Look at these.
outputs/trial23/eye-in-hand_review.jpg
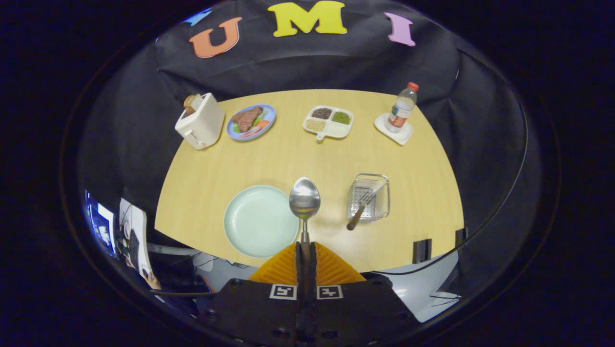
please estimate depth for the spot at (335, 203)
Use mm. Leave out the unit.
379
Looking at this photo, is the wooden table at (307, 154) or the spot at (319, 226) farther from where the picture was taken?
wooden table at (307, 154)
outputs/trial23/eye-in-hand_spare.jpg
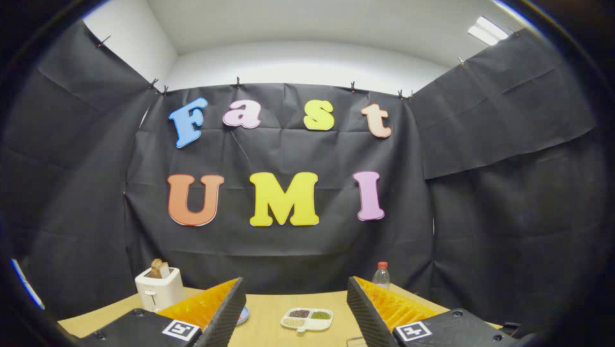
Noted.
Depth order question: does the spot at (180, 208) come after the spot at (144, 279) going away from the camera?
Yes
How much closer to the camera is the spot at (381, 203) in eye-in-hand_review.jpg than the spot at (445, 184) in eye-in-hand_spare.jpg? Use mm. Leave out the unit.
643
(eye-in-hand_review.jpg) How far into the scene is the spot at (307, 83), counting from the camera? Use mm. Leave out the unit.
720
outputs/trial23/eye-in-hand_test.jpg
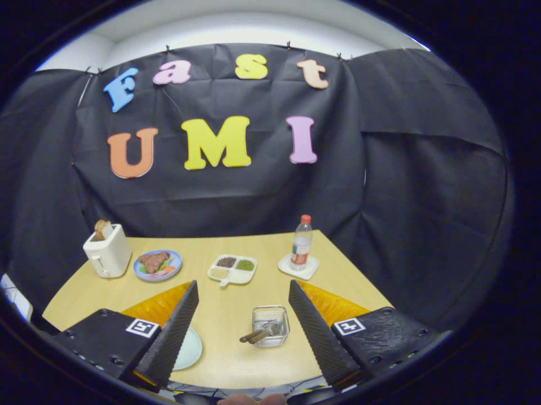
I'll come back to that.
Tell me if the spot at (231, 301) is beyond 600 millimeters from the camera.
No
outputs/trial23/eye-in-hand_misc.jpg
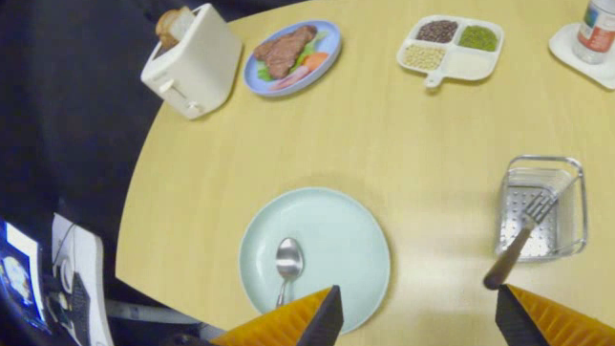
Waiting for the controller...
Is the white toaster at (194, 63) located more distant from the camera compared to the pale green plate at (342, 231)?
Yes
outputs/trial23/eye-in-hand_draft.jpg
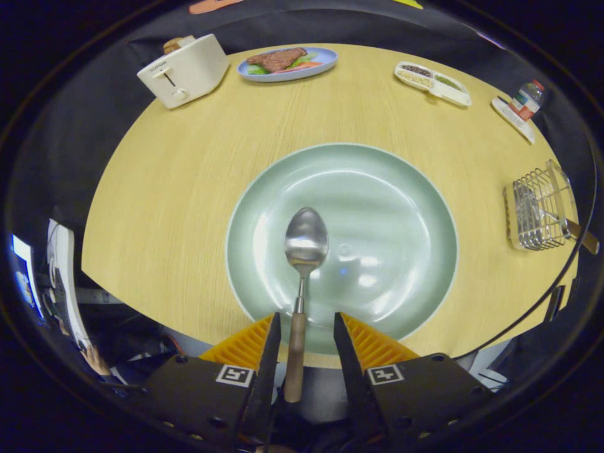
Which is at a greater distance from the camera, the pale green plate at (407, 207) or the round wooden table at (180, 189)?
round wooden table
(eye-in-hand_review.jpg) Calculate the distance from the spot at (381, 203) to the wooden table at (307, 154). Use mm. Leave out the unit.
261
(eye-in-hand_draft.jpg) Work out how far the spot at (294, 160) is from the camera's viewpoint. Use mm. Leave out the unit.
175
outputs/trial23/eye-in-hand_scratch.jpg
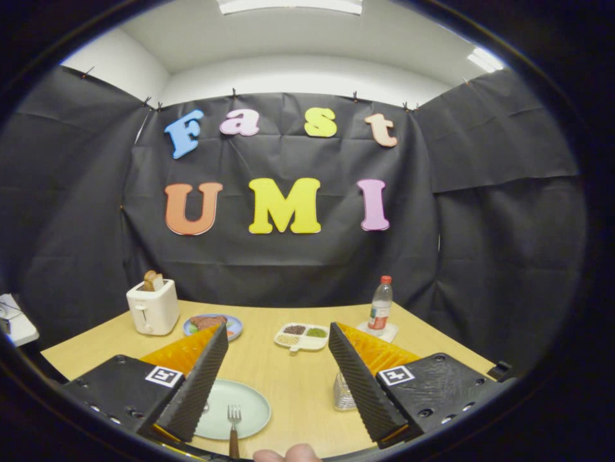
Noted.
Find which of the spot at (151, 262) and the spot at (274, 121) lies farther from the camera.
spot at (274, 121)
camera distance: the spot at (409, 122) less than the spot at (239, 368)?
No
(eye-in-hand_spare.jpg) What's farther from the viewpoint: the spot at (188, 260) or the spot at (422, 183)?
spot at (422, 183)
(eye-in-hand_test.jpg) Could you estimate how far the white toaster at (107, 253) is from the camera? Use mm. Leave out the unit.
402
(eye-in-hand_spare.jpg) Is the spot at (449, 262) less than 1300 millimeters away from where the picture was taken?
Yes
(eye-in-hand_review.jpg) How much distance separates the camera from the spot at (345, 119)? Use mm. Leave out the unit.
514
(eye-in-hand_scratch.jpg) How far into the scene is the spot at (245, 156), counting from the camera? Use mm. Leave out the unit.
1014
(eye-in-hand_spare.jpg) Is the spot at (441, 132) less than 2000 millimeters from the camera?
Yes
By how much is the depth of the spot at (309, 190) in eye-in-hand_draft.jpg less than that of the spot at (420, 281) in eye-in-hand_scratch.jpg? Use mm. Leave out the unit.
832
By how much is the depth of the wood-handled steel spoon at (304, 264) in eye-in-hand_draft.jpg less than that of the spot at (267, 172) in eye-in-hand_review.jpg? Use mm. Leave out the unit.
275
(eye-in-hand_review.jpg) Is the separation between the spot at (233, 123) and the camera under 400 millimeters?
No
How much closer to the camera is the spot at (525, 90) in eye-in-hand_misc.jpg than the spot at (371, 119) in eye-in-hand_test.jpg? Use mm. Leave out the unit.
510
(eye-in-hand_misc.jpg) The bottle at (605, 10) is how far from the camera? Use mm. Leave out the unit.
202
